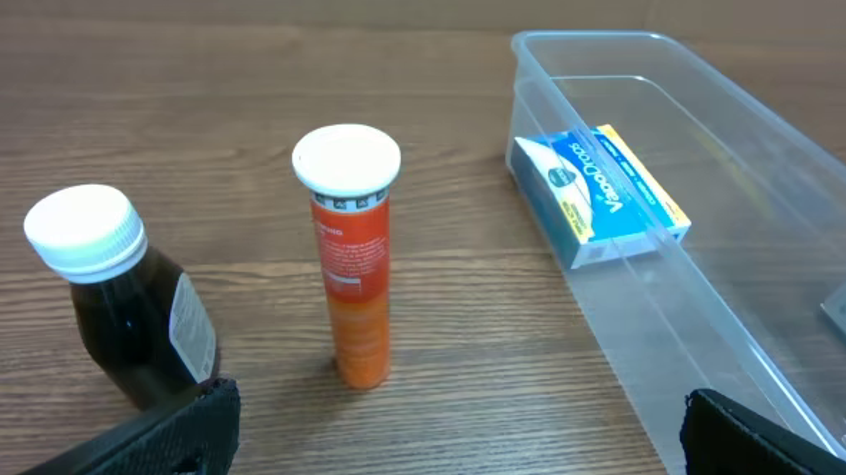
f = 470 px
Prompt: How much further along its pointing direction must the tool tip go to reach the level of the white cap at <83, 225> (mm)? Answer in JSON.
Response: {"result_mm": 65}

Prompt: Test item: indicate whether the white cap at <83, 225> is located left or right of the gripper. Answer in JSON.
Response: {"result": "left"}

